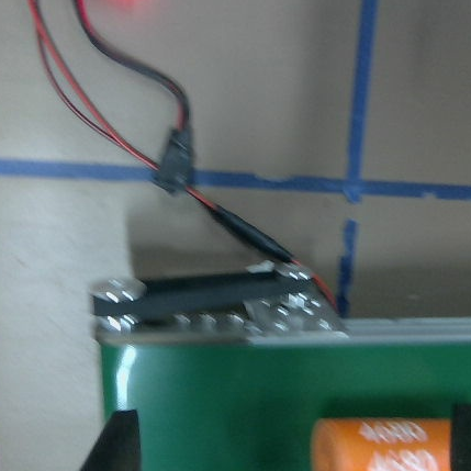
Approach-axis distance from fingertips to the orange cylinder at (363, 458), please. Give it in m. 0.094 m
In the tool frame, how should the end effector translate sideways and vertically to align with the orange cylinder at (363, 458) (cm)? 4.5 cm to the right; 6.7 cm down
